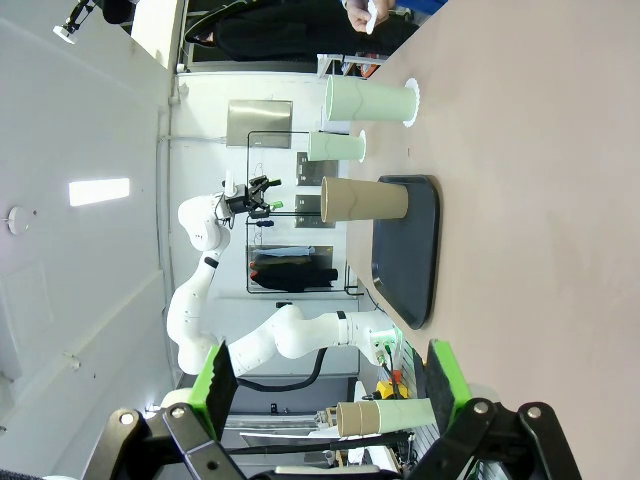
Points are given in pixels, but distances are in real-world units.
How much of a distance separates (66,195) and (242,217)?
2.427 metres

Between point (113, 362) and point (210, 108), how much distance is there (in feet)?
10.227

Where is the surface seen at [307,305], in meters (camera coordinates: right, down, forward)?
(-0.221, 0.700, 4.529)

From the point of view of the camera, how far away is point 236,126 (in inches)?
164.29

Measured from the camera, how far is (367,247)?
0.975 m

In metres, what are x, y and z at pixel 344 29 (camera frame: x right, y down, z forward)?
(0.127, -1.438, 2.067)

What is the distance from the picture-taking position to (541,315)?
30.5 centimetres

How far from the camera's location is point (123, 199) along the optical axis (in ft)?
9.971

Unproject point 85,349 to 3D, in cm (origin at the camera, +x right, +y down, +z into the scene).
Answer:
(-180.9, 75.2, 225.4)

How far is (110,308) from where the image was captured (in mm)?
2768

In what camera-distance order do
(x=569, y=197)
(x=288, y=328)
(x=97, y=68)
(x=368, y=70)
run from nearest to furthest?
1. (x=569, y=197)
2. (x=288, y=328)
3. (x=97, y=68)
4. (x=368, y=70)

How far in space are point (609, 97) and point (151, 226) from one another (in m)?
4.242

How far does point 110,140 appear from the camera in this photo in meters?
2.658

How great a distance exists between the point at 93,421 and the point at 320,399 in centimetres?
352.6

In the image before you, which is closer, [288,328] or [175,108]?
[288,328]

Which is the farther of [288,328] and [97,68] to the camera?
[97,68]

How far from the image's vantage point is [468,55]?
418 mm

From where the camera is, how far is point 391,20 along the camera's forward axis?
215.2cm

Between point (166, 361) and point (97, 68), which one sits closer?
point (97, 68)

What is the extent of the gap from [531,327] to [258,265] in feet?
13.475

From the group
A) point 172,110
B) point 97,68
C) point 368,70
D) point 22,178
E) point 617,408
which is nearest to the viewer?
point 617,408

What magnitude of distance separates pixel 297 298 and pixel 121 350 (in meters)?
2.251

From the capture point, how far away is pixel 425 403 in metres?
0.830
